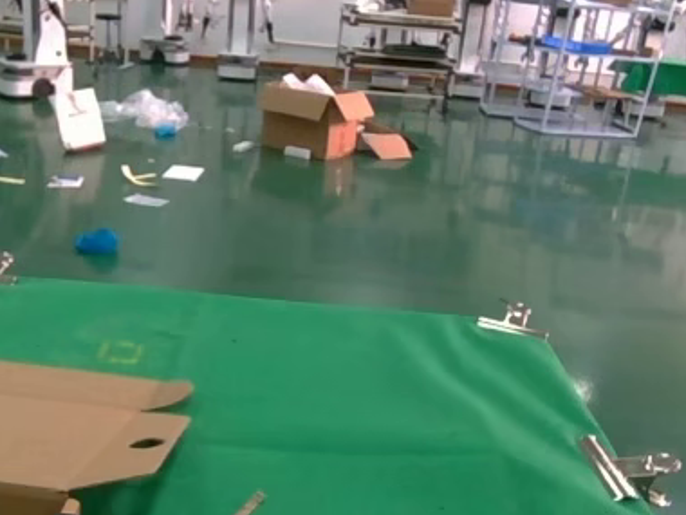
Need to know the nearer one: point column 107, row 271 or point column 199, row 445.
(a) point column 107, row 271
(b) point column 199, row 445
(b)
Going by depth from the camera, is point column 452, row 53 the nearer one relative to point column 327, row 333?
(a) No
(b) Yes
(a)
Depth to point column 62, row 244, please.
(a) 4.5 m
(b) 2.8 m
(b)
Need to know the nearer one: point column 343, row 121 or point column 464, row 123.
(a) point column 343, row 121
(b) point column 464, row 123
(a)
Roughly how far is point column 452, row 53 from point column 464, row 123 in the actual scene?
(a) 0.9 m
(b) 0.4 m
(a)
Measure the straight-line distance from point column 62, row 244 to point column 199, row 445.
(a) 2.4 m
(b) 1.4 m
(a)
